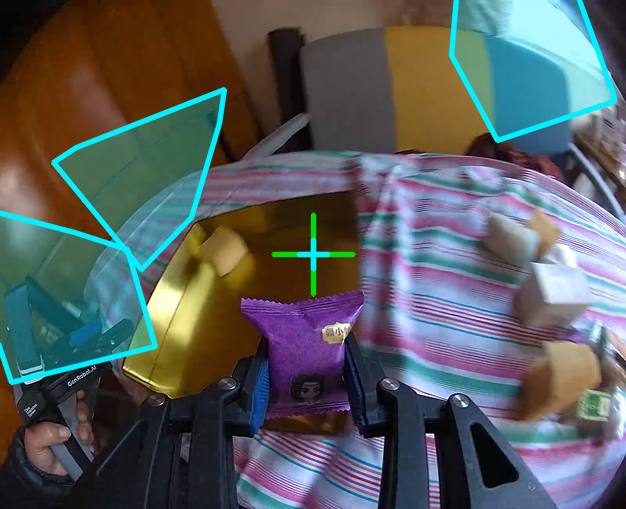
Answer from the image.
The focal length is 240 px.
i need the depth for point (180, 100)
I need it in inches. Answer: 31.0 inches
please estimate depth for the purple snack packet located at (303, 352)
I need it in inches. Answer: 3.8 inches
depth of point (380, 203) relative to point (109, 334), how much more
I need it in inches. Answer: 6.4 inches
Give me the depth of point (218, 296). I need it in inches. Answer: 12.7 inches
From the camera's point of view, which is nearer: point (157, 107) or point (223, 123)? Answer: point (157, 107)
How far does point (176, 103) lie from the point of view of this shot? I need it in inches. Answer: 30.5 inches
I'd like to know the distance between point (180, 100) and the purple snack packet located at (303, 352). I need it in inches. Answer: 48.6 inches
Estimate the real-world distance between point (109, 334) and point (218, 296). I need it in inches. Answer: 6.7 inches
